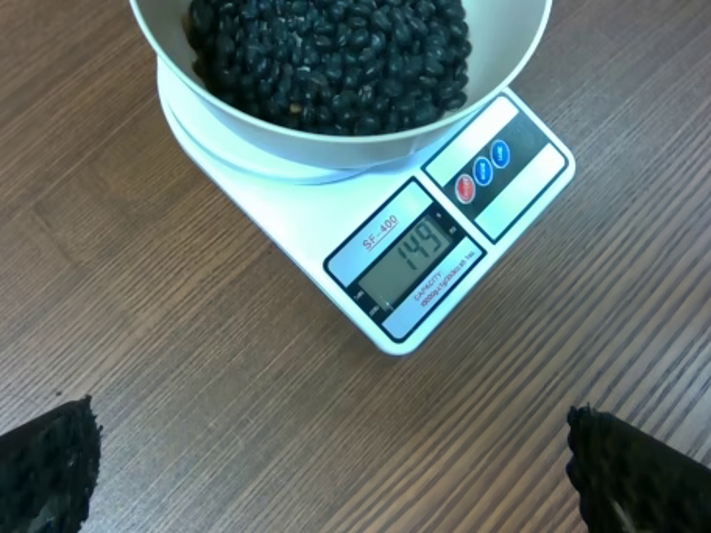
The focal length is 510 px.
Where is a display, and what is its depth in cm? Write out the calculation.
Pixel: (423, 247)
Endpoints: (372, 297), (440, 230)
Size in the image = sqrt((440 - 372)**2 + (297 - 230)**2) = 95 px
True size ~ 4.9 cm
Depth = focal length * true size / size in the image = 510 * 4.9 / 95 = 26.3 cm
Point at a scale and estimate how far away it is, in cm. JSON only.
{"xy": [398, 229], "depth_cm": 25.6}
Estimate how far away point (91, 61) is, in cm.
28.9
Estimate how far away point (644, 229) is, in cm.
29.0
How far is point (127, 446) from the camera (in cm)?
24.3
